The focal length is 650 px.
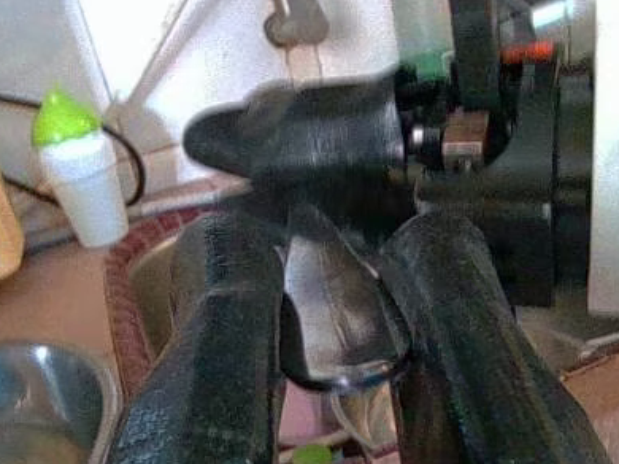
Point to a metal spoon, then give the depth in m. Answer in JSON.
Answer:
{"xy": [337, 321], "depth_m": 0.088}

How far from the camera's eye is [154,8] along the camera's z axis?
1.772ft

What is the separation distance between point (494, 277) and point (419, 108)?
0.247ft

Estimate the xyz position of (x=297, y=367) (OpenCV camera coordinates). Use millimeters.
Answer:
(-2, 17, 80)

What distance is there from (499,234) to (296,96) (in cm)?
6.4

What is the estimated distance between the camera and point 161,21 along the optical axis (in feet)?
1.784

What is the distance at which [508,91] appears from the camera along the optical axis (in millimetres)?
142

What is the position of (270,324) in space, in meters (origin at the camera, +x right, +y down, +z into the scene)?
(-0.005, 0.011, 0.075)

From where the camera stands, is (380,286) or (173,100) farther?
(173,100)

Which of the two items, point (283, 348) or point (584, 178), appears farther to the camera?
point (584, 178)

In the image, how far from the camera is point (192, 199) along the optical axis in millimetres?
516

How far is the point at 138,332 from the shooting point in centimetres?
35.3

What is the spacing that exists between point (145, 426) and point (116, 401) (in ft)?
0.615

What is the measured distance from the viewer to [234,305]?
0.075m

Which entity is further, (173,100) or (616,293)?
(173,100)

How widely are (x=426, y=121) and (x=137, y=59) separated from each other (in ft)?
1.475

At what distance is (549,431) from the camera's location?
0.199ft

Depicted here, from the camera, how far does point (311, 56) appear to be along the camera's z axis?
0.600 m
